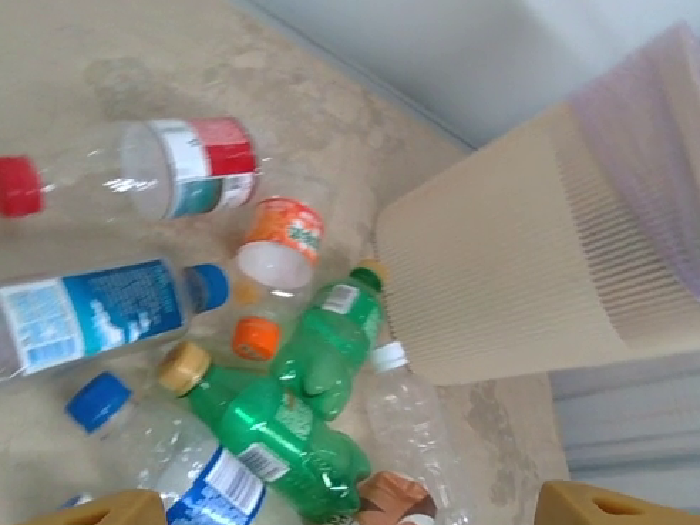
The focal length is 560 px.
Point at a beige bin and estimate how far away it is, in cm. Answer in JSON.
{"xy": [525, 266], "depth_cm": 43.8}
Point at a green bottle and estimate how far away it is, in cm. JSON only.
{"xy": [310, 463], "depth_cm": 35.1}
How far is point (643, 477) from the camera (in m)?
0.753
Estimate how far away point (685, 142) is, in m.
0.354
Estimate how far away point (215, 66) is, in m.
0.471
